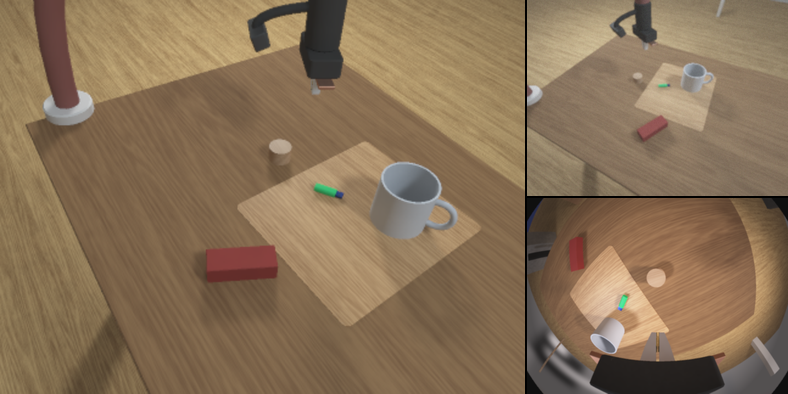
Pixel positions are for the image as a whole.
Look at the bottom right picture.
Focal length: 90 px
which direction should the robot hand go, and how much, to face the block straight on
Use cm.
left by 21.9 and up by 12.7
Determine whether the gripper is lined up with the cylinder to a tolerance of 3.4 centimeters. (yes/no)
no
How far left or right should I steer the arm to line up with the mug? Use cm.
left by 13.1
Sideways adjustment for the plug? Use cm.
left by 9.3
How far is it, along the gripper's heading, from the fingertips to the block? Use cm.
11.1
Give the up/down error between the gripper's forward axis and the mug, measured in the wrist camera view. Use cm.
down by 8.8
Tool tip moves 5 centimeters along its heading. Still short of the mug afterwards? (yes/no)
yes
